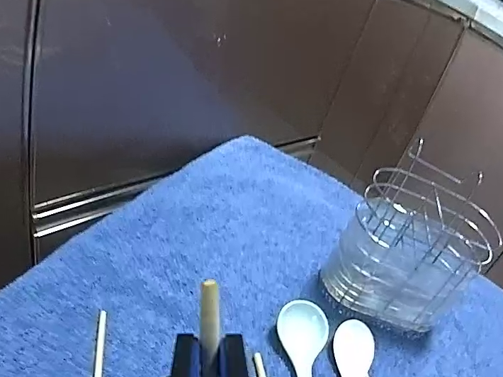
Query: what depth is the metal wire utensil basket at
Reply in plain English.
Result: From where the picture was taken, the metal wire utensil basket is about 35.7 cm away.
